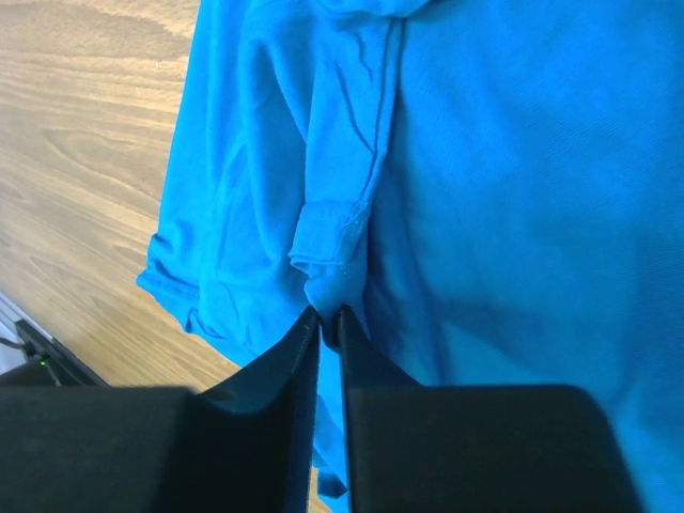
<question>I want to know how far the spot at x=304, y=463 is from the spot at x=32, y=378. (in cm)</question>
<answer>51.0</answer>
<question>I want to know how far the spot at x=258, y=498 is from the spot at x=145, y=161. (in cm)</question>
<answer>21.9</answer>
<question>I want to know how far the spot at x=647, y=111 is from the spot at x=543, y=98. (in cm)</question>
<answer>2.3</answer>
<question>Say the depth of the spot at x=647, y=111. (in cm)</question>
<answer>9.5</answer>
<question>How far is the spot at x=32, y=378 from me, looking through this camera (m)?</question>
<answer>0.455</answer>
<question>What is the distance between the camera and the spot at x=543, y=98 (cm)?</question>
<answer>10.7</answer>
